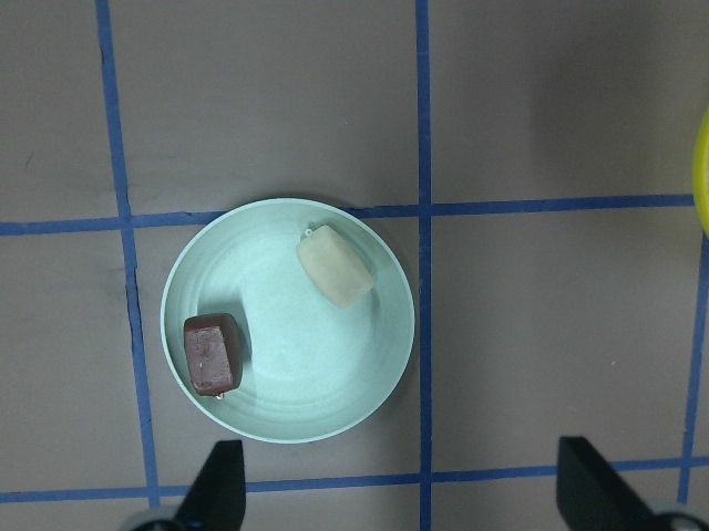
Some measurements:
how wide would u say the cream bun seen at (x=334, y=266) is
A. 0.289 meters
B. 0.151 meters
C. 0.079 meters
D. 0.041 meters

D

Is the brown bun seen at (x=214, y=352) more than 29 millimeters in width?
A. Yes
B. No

A

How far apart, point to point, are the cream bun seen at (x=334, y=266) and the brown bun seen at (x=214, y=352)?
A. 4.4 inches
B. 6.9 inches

A

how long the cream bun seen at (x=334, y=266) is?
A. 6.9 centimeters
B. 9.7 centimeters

A

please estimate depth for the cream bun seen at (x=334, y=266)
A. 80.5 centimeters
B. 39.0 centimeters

B

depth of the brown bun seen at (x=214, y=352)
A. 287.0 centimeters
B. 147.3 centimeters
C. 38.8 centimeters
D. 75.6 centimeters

C

